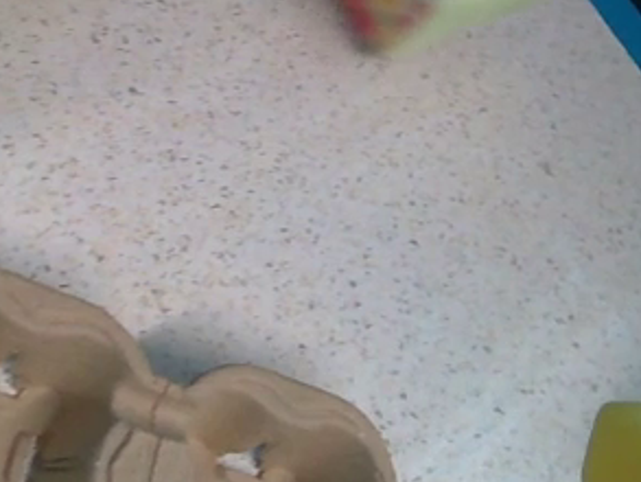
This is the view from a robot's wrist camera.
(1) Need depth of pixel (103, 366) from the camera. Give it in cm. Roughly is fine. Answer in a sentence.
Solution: It's 32cm away.
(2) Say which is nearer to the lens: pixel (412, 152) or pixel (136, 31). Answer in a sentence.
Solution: Pixel (136, 31) is closer.
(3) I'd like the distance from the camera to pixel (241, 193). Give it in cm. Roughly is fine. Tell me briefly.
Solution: Approximately 42cm.
